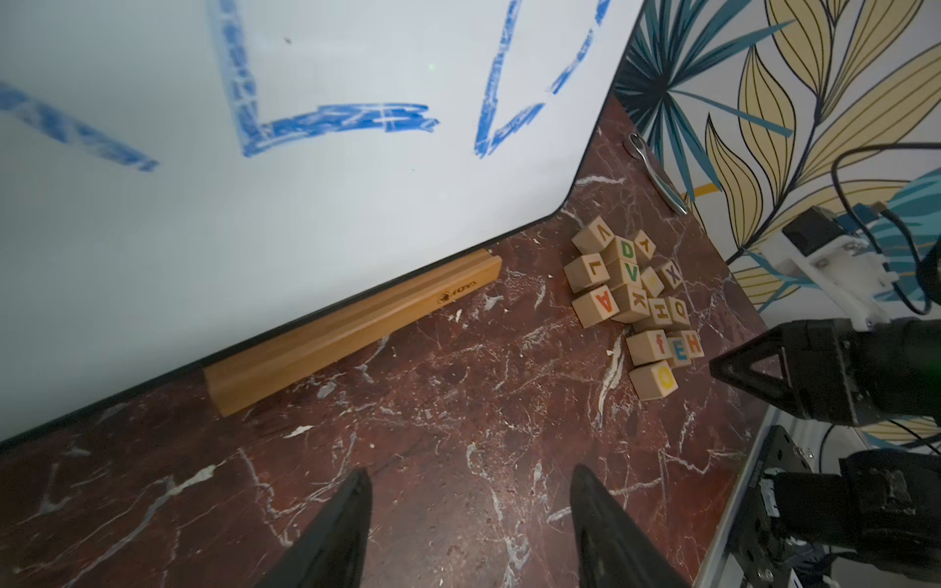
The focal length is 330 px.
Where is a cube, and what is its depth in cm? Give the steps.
Pixel: (596, 307)
Edge pixels: (577, 315), (612, 298)
Size in pixels = √((612 − 577)² + (315 − 298)²) = 39 px
True size ≈ 4.0 cm
Distance from the camera = focal length × true size ÷ size in pixels = 330 × 4.0 ÷ 39 = 33.8 cm
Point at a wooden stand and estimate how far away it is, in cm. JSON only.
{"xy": [282, 360], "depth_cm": 17.0}
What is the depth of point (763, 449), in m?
0.41
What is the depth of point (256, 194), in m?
0.13
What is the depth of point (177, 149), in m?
0.11
